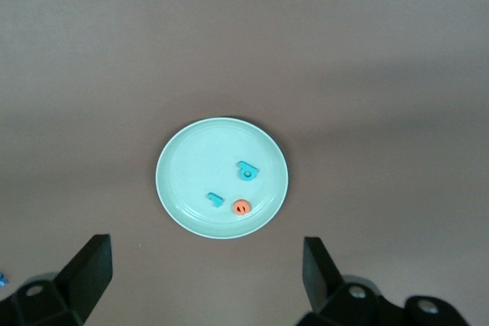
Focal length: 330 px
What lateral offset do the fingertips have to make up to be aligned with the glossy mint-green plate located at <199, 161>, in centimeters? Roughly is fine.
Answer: left: 4cm
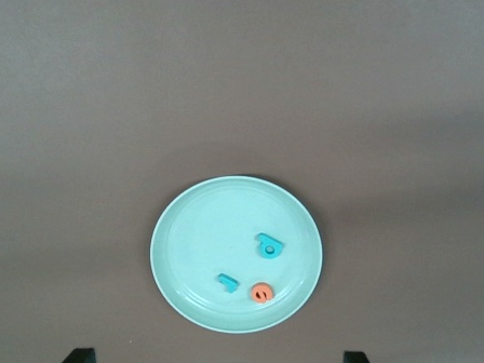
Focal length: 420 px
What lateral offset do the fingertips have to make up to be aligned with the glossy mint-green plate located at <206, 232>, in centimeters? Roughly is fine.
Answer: left: 4cm
